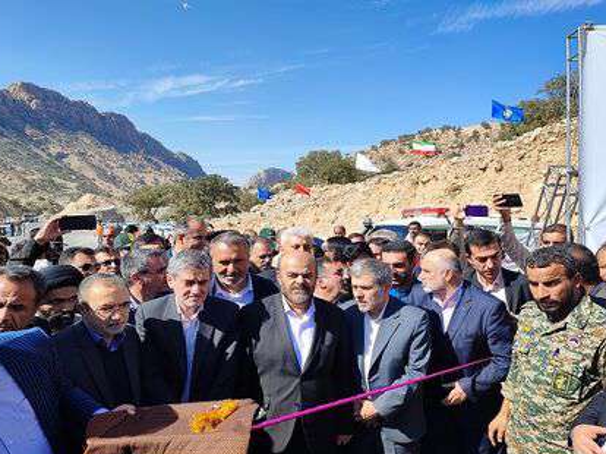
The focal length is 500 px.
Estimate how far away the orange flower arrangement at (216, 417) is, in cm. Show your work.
Edges: (190, 428), (239, 404)
Actual span ≈ 25.5 cm
Span in the image = √((239 − 190)² + (428 − 404)²) = 55 px
Depth = focal length × actual span / span in the image = 500 × 25.5 / 55 = 231.8 cm
